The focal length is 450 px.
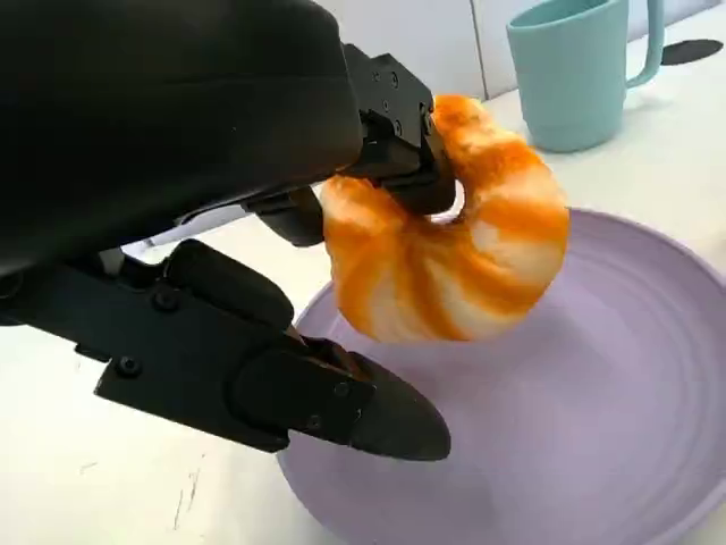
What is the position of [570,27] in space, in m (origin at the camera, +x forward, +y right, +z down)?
(0.294, 0.134, -0.164)

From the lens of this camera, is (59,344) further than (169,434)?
Yes

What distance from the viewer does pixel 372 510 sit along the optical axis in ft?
0.57

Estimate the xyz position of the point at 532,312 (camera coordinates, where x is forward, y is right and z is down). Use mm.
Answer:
(233, 85, 20)

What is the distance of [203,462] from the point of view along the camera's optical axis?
0.23 metres

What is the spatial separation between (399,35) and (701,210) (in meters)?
0.31

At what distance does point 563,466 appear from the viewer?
169 mm

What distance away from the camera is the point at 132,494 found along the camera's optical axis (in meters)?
0.23

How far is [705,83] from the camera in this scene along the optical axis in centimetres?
37.7

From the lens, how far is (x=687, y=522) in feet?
0.38

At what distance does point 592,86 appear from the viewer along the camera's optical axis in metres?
0.32

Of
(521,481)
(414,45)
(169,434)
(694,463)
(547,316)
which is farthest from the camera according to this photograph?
(414,45)

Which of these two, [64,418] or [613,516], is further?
[64,418]

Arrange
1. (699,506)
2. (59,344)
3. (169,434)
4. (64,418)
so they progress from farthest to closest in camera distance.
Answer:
1. (59,344)
2. (64,418)
3. (169,434)
4. (699,506)

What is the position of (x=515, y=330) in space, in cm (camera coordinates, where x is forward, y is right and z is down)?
(22.8, 7.5, 2.9)

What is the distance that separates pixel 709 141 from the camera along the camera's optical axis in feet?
1.02

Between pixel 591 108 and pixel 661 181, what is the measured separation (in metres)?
0.08

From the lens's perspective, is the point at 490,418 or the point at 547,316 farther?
the point at 547,316

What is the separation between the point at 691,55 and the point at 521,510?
1.567 feet

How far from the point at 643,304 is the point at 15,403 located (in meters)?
0.43

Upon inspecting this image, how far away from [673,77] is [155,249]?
532 mm

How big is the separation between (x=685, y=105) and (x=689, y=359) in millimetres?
282

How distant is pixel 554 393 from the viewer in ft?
0.64
